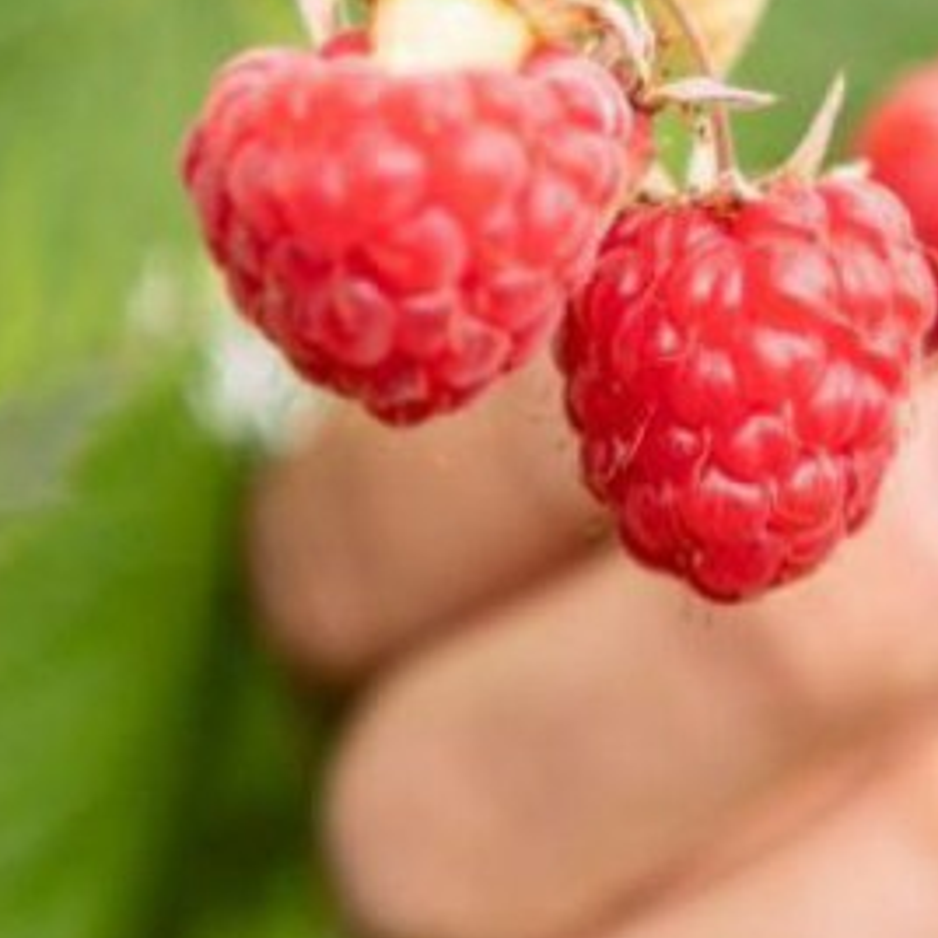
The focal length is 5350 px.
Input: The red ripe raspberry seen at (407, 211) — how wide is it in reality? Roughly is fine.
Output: The true width of the red ripe raspberry seen at (407, 211) is 0.02 metres.
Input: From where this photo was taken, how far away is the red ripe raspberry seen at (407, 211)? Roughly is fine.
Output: Looking through the camera, the red ripe raspberry seen at (407, 211) is about 0.25 metres away.
